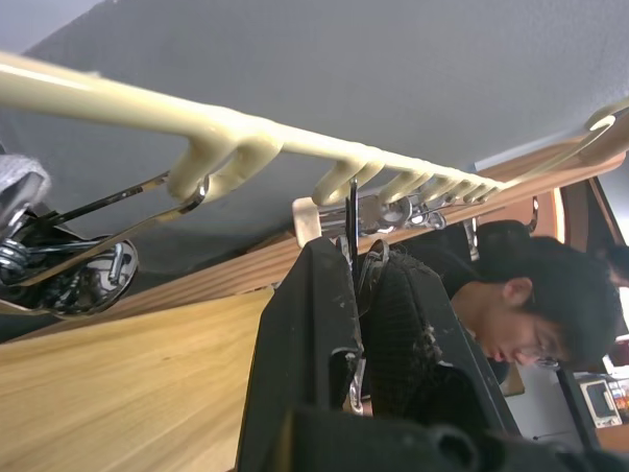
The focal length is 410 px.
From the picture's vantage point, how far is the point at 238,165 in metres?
0.087

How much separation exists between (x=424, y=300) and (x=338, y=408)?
24mm

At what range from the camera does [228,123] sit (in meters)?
0.073

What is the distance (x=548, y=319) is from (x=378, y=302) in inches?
25.80

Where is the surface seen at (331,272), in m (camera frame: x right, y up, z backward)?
(0.003, -0.007, -0.077)

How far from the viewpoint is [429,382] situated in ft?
0.204

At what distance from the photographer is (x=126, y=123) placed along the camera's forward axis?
2.56 inches

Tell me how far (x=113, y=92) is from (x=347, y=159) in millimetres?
55

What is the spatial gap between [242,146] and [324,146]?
0.86 inches

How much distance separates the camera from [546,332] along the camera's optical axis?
625 mm

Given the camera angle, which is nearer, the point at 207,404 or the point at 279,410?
the point at 279,410

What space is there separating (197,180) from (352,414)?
0.058m

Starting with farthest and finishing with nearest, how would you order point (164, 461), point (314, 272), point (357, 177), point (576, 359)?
point (576, 359)
point (164, 461)
point (357, 177)
point (314, 272)

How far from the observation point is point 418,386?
0.063 m

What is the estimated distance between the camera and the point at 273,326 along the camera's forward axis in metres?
0.069

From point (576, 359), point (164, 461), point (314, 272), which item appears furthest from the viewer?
point (576, 359)

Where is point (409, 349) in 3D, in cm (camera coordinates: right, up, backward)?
(1.6, -1.9, -6.7)

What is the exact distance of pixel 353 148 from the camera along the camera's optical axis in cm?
10.2

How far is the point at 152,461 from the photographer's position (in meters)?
0.278

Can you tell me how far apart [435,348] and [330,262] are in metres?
0.026

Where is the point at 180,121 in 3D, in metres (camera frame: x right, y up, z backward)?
(-0.022, 0.019, -0.068)

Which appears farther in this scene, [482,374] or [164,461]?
[164,461]

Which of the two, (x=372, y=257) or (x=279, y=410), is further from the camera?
(x=372, y=257)
